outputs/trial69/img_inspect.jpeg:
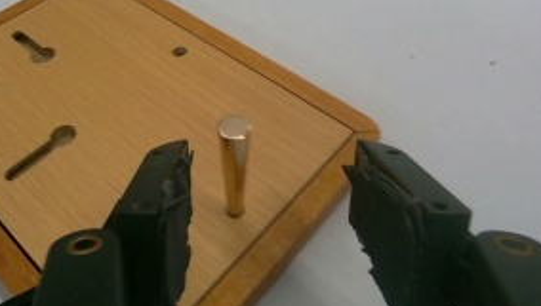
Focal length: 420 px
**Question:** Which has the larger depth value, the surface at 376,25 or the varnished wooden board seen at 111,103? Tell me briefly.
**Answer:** The surface at 376,25 is the more distant one.

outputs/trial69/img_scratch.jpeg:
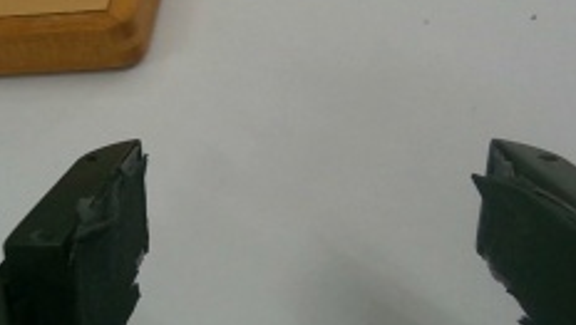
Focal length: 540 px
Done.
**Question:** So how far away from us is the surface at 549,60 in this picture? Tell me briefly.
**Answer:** The surface at 549,60 sits about 17.9 cm away.

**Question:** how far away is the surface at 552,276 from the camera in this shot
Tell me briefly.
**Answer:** 7.9 cm from the camera.

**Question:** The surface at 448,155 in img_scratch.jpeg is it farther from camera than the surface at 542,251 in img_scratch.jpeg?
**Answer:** Yes

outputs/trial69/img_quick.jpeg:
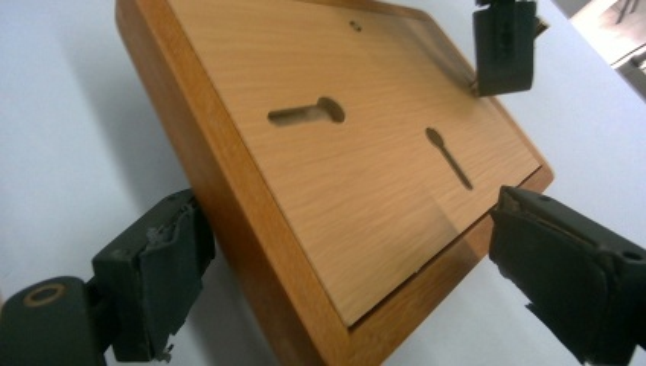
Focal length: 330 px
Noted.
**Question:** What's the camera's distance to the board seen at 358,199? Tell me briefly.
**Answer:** The board seen at 358,199 sits about 8.1 cm away.

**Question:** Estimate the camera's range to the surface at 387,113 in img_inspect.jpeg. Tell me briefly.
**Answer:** Maybe 18.3 cm.

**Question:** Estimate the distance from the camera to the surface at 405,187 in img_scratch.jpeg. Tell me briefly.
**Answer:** About 15.6 cm.

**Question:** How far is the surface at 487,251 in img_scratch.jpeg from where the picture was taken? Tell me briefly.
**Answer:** Roughly 9.6 cm.

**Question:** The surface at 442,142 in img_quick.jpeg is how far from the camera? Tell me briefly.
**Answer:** I'd say 12.0 cm.

